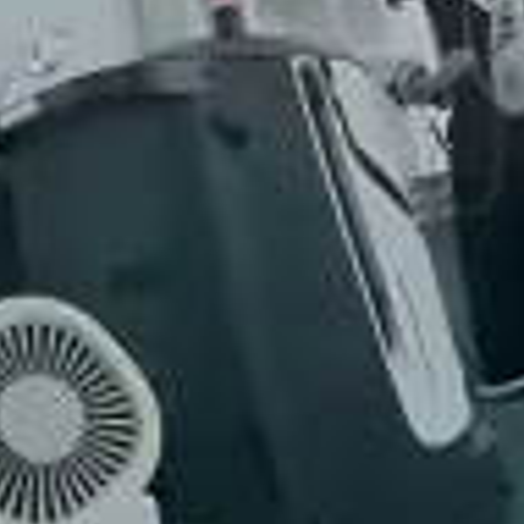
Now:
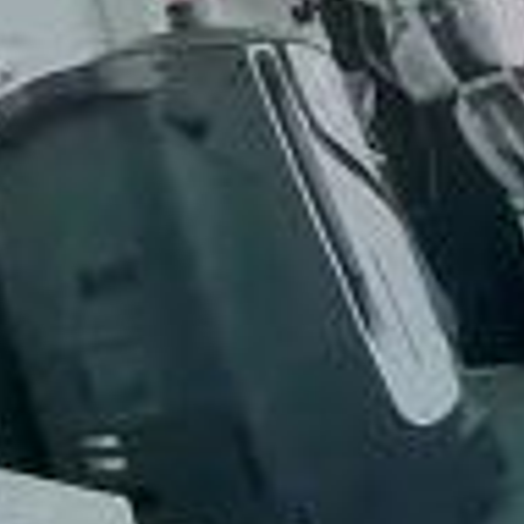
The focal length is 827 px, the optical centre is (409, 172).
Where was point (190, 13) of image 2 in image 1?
[235, 20]
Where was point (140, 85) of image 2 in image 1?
[185, 88]
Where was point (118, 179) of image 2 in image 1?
[156, 179]
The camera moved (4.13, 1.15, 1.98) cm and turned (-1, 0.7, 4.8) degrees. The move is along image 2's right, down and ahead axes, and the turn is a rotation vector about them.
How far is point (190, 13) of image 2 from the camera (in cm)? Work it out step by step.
Same point in image 1: (235, 20)
Lens distortion: too large to triangulate
Depth ~ 160.1 cm
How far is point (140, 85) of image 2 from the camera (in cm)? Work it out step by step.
Same point in image 1: (185, 88)
Lens distortion: too large to triangulate
Depth ~ 123.4 cm
